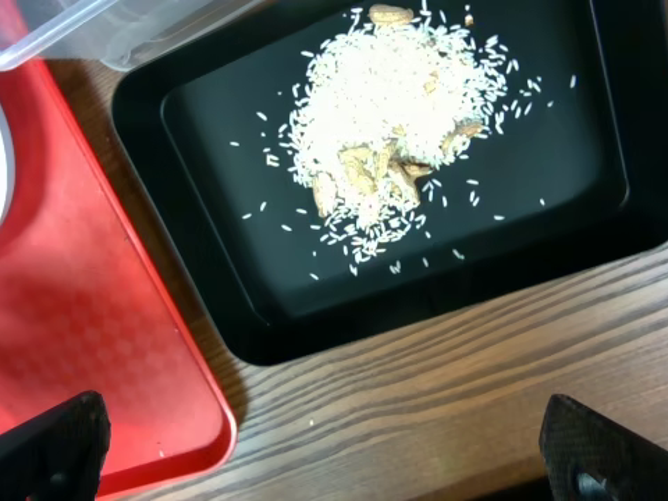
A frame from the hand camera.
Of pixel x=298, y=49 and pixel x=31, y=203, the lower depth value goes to pixel x=298, y=49.
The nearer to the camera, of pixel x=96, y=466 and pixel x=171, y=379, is pixel x=96, y=466.
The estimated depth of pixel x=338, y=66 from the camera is 25.6 cm.
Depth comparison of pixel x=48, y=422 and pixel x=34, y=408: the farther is pixel x=34, y=408.
